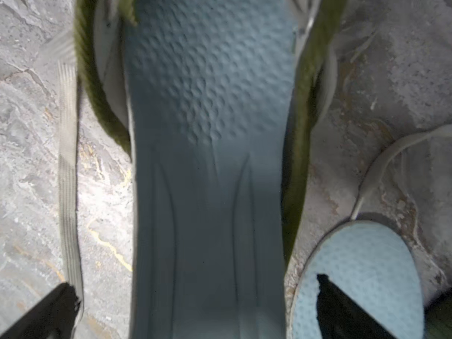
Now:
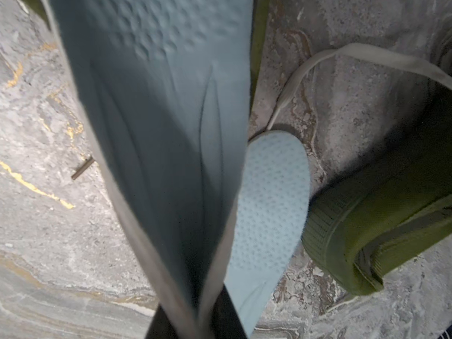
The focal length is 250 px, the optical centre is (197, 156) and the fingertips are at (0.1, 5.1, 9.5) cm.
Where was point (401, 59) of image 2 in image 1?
out of view
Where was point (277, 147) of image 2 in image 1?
[367, 239]
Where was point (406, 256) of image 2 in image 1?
out of view
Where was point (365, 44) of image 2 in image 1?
out of view
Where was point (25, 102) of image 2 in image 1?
[130, 199]
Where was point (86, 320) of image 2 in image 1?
out of view
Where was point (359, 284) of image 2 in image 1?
out of view
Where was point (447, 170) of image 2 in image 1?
out of view
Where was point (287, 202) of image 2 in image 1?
[391, 307]
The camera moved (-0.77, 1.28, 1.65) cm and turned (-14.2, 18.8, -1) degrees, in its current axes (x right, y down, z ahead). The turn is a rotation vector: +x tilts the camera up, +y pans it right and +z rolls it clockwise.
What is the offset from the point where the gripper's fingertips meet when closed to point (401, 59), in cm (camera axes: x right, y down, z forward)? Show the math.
In image 1: out of view, so can't triangulate
Depth: about 17.3 cm
Right of the camera: about 14.1 cm
Down from the camera: about -6.2 cm
From the fingertips = (right, down, depth) - fingertips = (14.1, -6.2, 17.3) - (0.1, 5.1, 9.5) = (14.0, -11.3, 7.8) cm
Between the fingers? no
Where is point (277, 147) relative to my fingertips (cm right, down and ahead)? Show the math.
In image 1: (367, 239)
Lens distortion: small, but non-square pixels can throw off triangulation
Depth: about 18.1 cm
Right of the camera = (x - centre x) * depth / focal length = (277 - 197) * 18.1 / 250 = 5.8 cm
Down from the camera = (y - centre y) * depth / focal length = (147 - 156) * 18.1 / 250 = -0.7 cm
From the fingertips = (right, down, depth) - fingertips = (5.8, -0.7, 18.1) - (0.1, 5.1, 9.5) = (5.7, -5.8, 8.6) cm
Between the fingers? no
